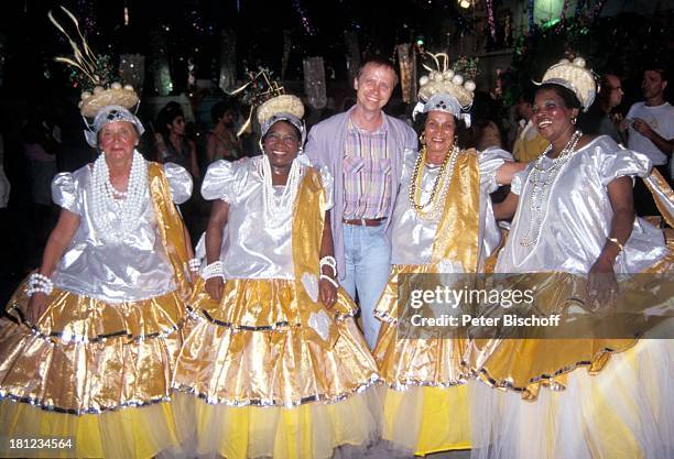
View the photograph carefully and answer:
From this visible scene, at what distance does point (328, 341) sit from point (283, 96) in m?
1.49

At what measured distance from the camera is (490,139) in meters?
7.13

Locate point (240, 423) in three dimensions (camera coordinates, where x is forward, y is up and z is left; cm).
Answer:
(341, -107, 53)

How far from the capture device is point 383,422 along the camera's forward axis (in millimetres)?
3707

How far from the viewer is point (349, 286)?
4.11 metres

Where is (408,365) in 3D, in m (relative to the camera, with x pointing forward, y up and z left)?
(3.64, -0.80, -0.42)

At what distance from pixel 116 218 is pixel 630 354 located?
2917 mm

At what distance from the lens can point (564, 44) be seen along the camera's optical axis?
39.0 feet

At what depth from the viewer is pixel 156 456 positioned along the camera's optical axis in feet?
11.6

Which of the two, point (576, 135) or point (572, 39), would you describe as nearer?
point (576, 135)

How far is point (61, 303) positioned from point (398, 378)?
1.97 meters

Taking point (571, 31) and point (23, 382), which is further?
point (571, 31)

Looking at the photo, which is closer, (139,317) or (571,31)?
(139,317)

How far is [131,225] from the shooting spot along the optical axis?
143 inches

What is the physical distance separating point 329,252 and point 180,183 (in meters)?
1.01

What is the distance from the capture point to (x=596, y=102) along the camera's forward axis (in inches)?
253

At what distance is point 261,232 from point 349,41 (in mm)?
11180

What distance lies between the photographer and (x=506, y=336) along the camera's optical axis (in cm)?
342

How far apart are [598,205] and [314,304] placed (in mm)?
1652

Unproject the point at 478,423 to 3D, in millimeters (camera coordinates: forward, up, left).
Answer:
(3459, -1082, -790)

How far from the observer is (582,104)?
11.5 feet
